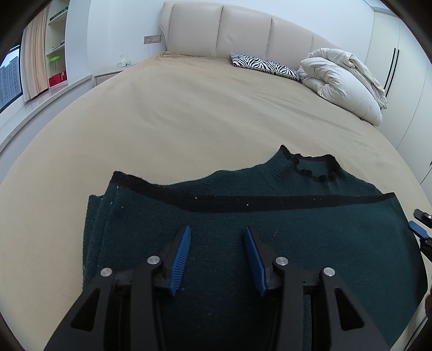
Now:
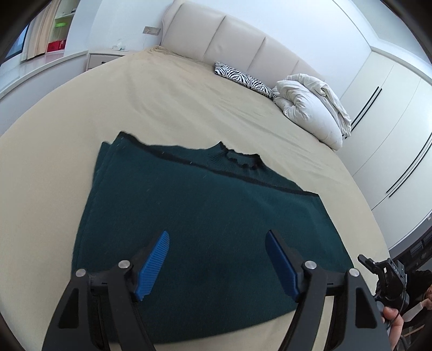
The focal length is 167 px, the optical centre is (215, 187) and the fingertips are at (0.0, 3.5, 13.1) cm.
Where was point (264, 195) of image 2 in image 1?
[355, 223]
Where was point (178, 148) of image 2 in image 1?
[222, 174]
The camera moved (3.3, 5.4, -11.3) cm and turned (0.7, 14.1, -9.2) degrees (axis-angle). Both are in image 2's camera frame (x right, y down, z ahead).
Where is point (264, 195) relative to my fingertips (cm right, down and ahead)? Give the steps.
Match in image 1: (355, 223)
Lens distortion: too large to triangulate
Depth by eye ≈ 29.8 cm
Right of the camera ≈ 9.1 cm
Down from the camera ≈ 1.4 cm
Offset = (right, down, depth) − fingertips = (9.1, 1.4, 29.8) − (0.0, 3.5, 13.1) = (9.1, -2.1, 16.7) cm
Is that point where the fingertips would close? no
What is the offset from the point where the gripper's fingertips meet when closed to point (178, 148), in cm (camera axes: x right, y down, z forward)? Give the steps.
Match in image 1: (222, 174)
Lens distortion: small
Corrected for the turn = (222, 174) rotated by (-0.7, -14.1, 9.2) degrees = (182, 174)
Shift in y = 174 − 148 = 26 px
Pixels from centre = 174 − 187 = -13 px
Depth = (focal length × move down − pixels from centre × move ahead) / shift = (167 × 5.4 − (-13) × (-11.3)) / 26 = (901.8 − 146.9) / 26 = 754.9 / 26 = 29.0 cm
Right of the camera ≈ -6.6 cm
Down from the camera ≈ -7.1 cm
Offset = (right, down, depth) − fingertips = (-6.6, -7.1, 29.0) − (0.0, 3.5, 13.1) = (-6.6, -10.6, 15.9) cm
Is that point where the fingertips would close? no
